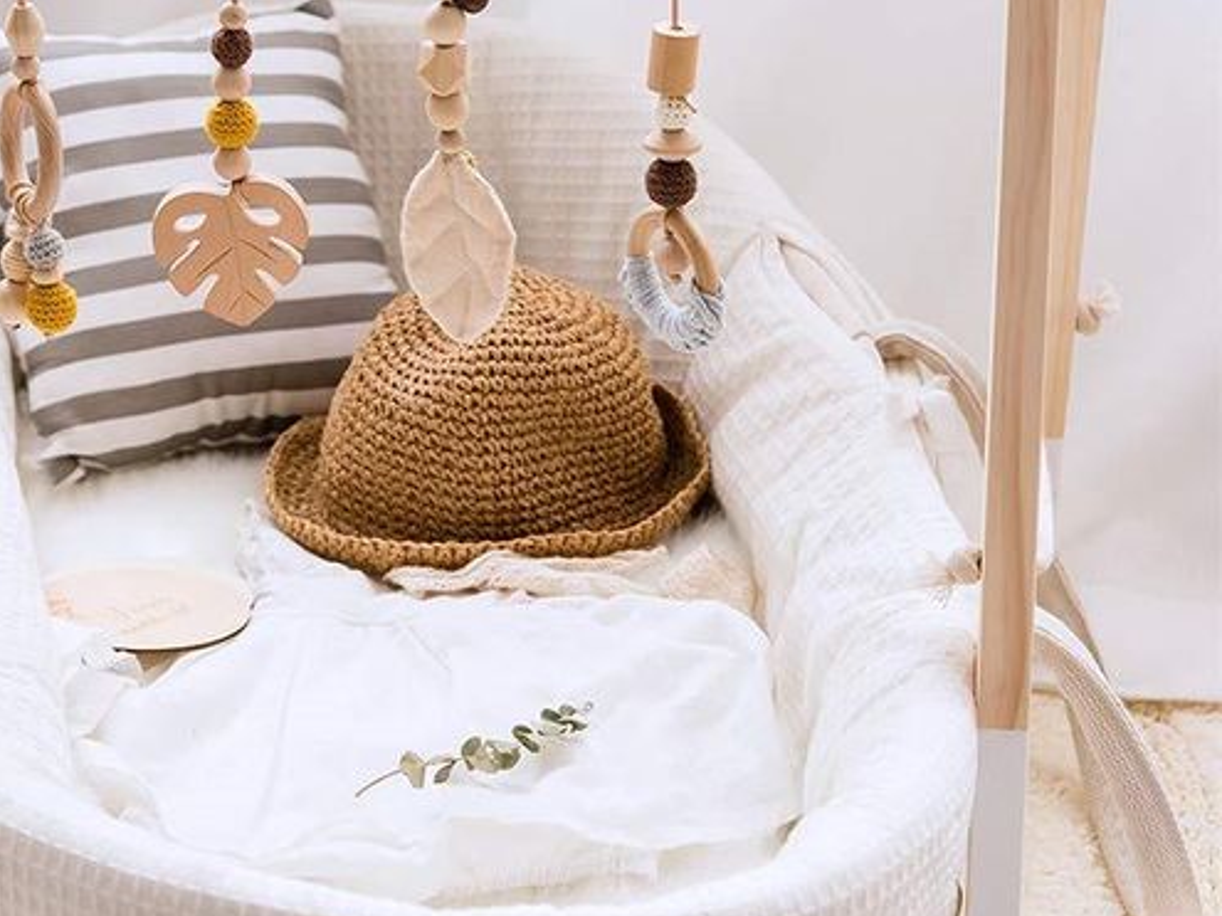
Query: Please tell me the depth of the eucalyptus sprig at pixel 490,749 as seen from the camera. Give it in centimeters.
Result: 172.4 centimeters
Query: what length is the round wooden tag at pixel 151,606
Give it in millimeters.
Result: 101 millimeters
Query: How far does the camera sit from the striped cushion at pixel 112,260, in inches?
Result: 80.7 inches
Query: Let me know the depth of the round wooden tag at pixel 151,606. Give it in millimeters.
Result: 1889 millimeters
